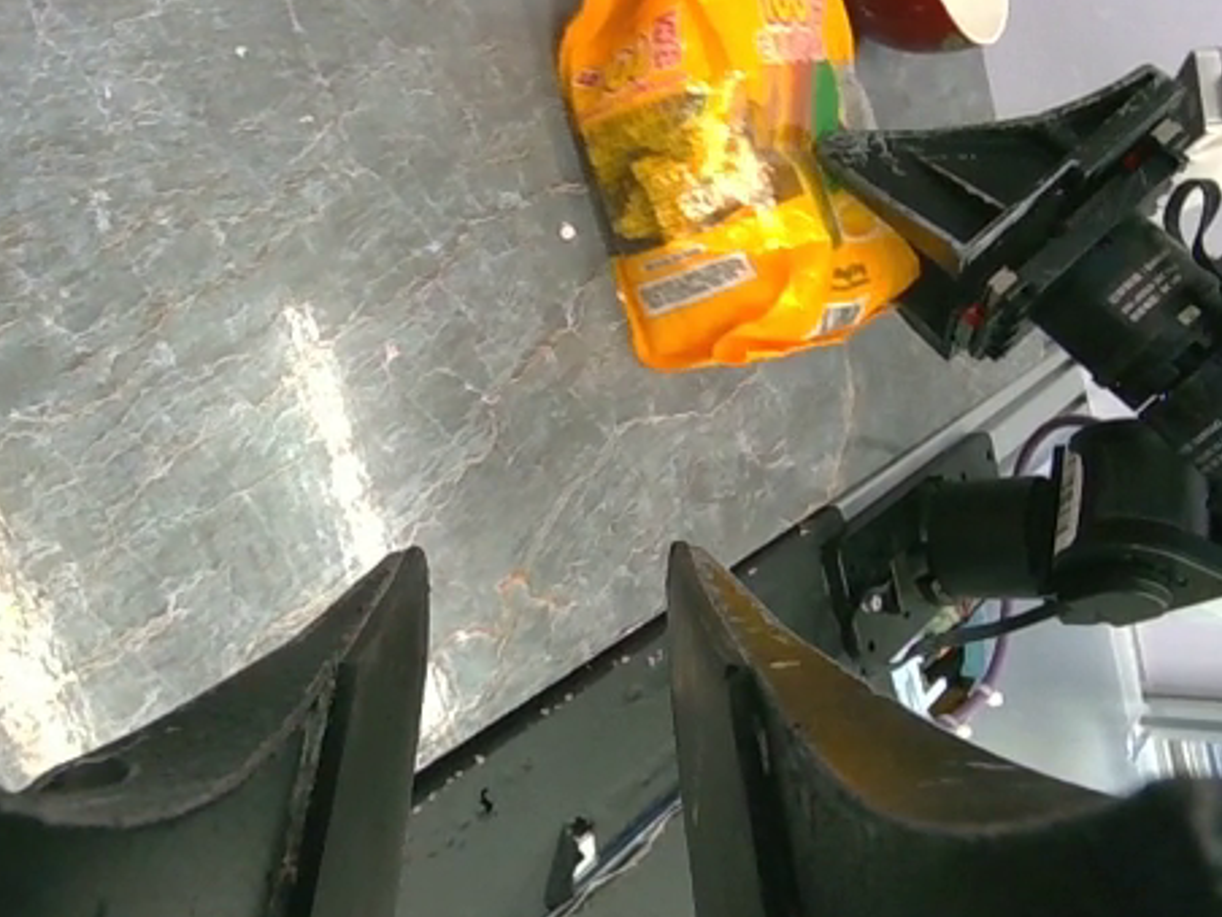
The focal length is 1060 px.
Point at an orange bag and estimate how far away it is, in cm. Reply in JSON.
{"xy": [706, 52], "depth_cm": 36.5}
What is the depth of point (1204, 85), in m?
0.41
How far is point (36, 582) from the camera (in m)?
0.25
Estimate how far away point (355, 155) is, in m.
0.33
